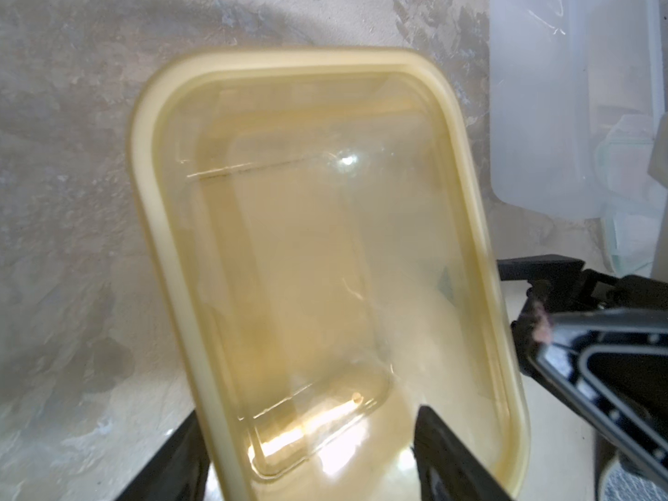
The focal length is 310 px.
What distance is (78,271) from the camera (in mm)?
112

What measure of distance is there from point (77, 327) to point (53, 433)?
3.5 cm

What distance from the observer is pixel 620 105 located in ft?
1.208

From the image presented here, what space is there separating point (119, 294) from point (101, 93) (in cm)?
7.6

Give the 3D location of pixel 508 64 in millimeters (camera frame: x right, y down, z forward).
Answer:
(143, -145, 263)

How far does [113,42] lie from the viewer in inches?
4.74

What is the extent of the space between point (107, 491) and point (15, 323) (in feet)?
0.224

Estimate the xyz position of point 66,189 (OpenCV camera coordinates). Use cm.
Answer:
(-10.2, -2.2, 11.1)

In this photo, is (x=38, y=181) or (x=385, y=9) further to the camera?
(x=385, y=9)

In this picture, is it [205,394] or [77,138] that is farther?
[77,138]

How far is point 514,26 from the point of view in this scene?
0.269 meters

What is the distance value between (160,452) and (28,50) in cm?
14.1

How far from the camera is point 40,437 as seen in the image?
10.5 centimetres

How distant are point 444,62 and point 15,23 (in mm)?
235

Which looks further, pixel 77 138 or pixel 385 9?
pixel 385 9

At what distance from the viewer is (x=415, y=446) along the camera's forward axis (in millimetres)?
101

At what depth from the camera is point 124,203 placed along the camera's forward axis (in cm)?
12.1

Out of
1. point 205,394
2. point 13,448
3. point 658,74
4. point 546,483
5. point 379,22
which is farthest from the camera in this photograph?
point 658,74

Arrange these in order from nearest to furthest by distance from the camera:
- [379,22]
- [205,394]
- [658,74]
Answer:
[205,394] < [379,22] < [658,74]

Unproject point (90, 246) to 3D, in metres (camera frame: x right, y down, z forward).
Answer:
(-0.095, -0.002, 0.114)

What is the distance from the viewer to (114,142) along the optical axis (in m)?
0.120

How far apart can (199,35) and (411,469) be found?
0.232 metres

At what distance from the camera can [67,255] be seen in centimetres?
11.1
